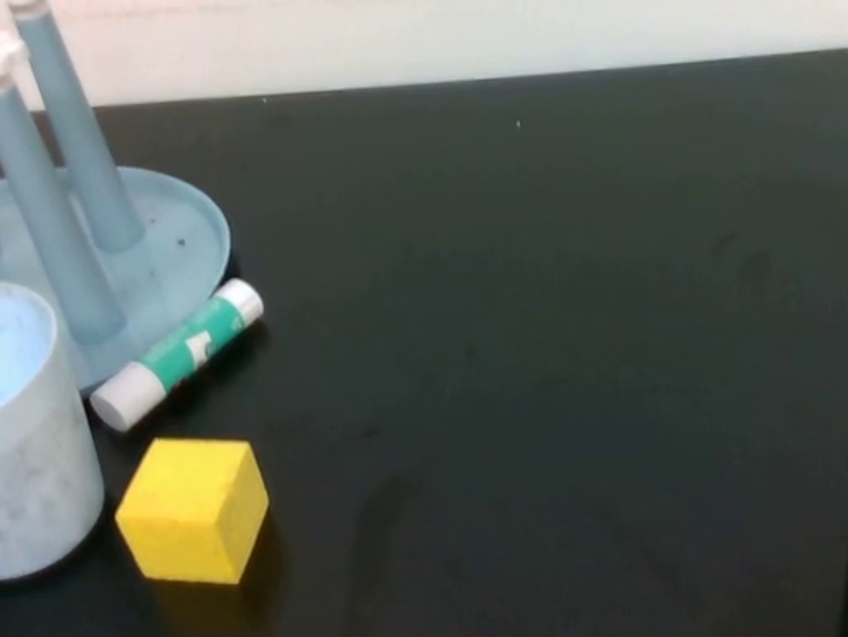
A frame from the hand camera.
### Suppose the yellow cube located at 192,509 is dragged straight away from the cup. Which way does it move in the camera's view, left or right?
Right.

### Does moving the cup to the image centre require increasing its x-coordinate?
Yes.

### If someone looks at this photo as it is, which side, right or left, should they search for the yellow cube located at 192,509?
Left.

